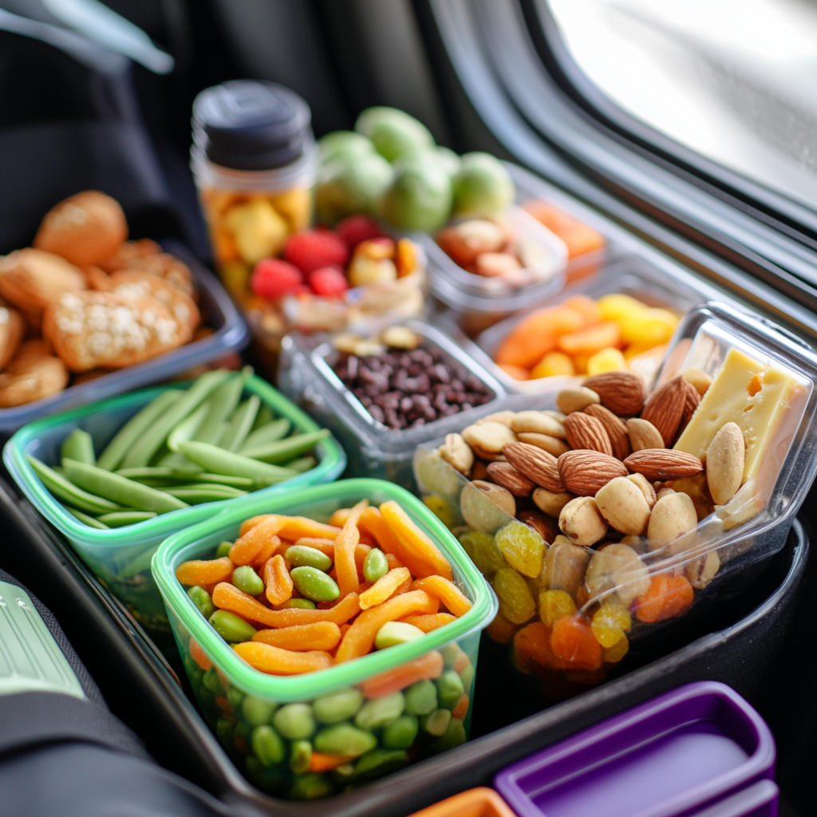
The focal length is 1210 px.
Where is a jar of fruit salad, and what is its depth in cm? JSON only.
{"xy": [251, 171], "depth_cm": 66.2}
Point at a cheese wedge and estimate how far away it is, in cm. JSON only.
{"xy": [750, 412], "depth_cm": 48.8}
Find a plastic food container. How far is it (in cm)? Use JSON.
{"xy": [270, 695], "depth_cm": 42.7}
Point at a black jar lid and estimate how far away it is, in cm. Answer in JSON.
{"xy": [250, 124], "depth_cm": 65.8}
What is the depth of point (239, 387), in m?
0.608
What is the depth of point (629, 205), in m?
0.705
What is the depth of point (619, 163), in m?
0.727
